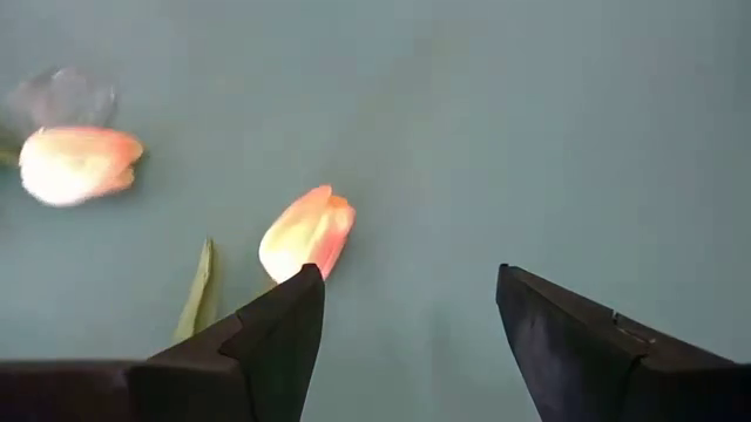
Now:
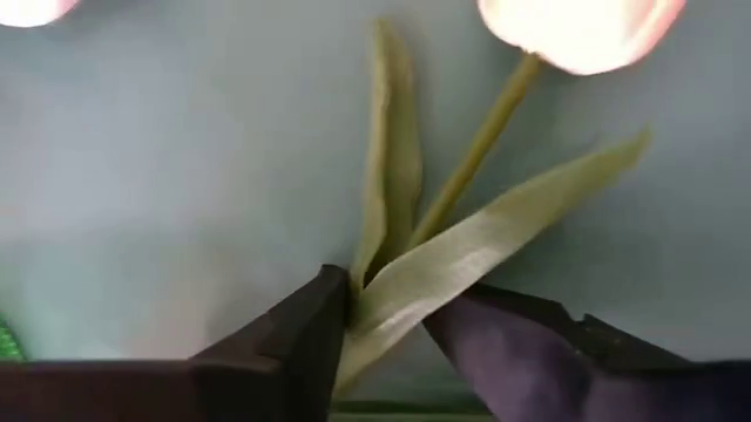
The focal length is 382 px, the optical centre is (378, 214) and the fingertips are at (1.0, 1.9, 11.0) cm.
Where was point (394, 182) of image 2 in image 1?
[200, 320]
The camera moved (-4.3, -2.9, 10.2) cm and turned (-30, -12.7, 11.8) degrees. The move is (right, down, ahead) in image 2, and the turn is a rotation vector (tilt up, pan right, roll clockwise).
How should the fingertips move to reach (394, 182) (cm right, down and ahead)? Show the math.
Match in image 1: (200, 320)
Lens distortion: small
With the camera's turn undone = (200, 320) rotated by (30, 12.7, -11.8) degrees = (301, 139)
Disparity in x = 301 - 394 = -93 px
Pixels from centre = 301 - 378 = -77 px
Depth = (focal length * move right - pixels from centre * move ahead) / disparity = (382 * (-4.3) - (-77) * 10.2) / (-93) = (-1642.6 - (-785.4)) / (-93) = -857.2 / (-93) = 9.2 cm
Right of the camera = (x - centre x) * depth / focal length = (394 - 378) * 9.2 / 382 = 0.4 cm
Down from the camera = (y - centre y) * depth / focal length = (182 - 214) * 9.2 / 382 = -0.8 cm
From the fingertips = (right, down, depth) - fingertips = (0.4, -0.8, 9.2) - (1.0, 1.9, 11.0) = (-0.6, -2.7, -1.8) cm
Would the fingertips close on that exact spot? no
